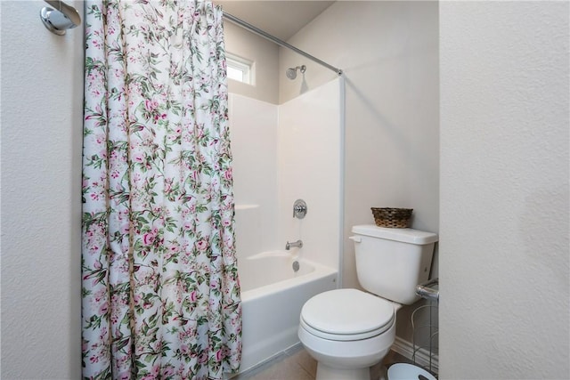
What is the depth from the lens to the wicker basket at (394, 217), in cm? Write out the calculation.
Edges: (372, 216), (412, 218)
Actual size across the view ≈ 23.2 cm
Size in pixels = √((412 - 372)² + (218 - 216)²) = 40 px
Focal length ≈ 250 px
Distance = focal length × actual size / size in pixels = 250 × 23.2 / 40 = 145.0 cm
